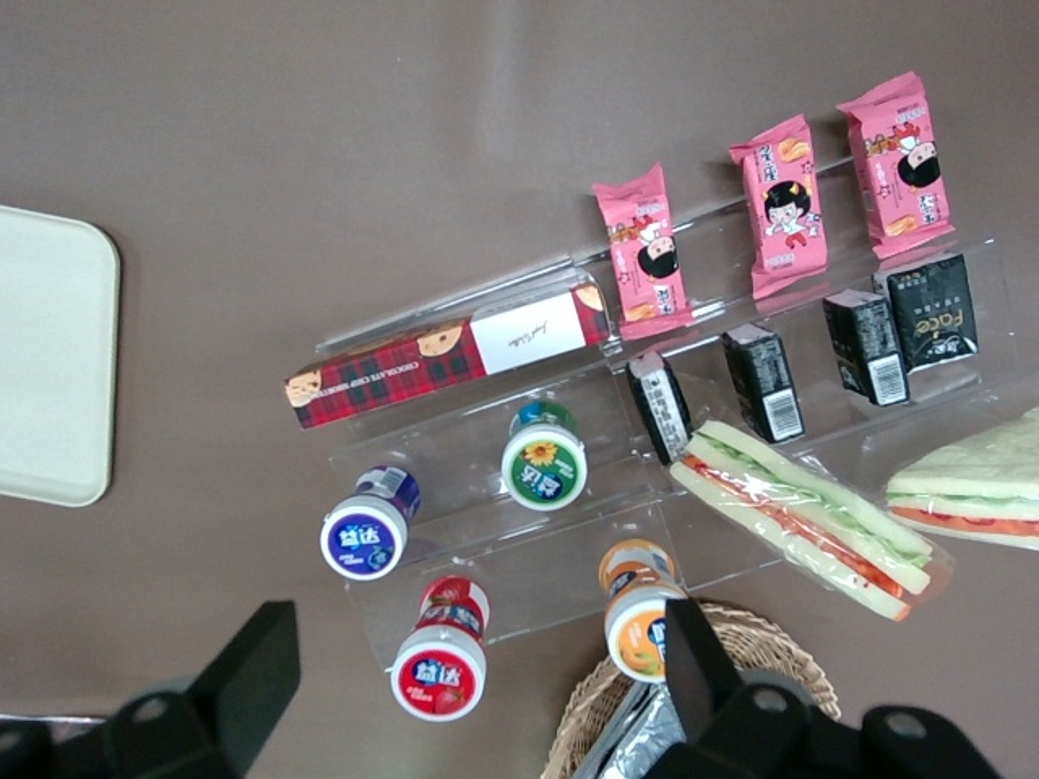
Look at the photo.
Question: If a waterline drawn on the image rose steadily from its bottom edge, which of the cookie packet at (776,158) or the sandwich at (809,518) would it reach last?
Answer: The cookie packet.

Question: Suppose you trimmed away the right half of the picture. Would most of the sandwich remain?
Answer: No.

